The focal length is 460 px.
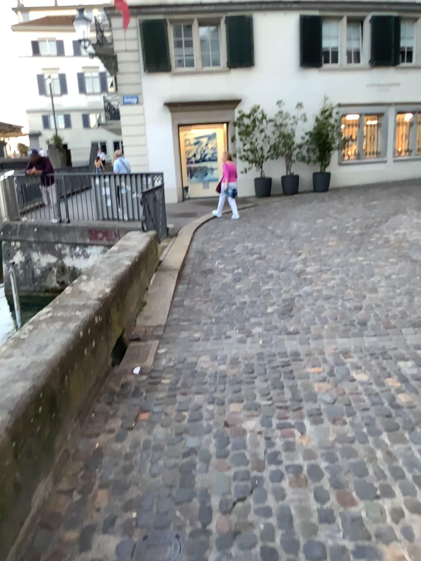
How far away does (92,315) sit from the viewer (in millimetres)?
3279

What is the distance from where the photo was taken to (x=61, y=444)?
254cm

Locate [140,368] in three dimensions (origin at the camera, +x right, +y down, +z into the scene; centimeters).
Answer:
(-55, 75, 372)

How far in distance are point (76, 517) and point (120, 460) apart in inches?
17.5

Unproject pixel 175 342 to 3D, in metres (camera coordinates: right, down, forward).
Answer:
(-0.31, 0.61, 4.20)

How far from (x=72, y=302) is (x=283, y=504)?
211cm

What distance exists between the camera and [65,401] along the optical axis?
2.62 metres

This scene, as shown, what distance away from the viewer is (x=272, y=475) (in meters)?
2.31

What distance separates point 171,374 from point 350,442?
4.90ft

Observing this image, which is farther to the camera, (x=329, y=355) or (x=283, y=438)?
(x=329, y=355)

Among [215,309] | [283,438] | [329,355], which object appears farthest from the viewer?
[215,309]

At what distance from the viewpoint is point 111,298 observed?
3.95 meters

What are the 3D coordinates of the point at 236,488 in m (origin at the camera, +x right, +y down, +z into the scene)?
(0.13, 1.03, 2.24)

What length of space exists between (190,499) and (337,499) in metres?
0.68

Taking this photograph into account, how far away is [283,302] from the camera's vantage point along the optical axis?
4977 mm

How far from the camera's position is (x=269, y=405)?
2.97 m

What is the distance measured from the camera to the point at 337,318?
441 cm

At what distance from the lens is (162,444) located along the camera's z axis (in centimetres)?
266

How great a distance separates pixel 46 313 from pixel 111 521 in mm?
1594

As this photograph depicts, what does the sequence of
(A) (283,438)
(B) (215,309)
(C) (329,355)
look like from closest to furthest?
(A) (283,438)
(C) (329,355)
(B) (215,309)

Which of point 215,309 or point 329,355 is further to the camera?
point 215,309

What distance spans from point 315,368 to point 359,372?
0.31 meters
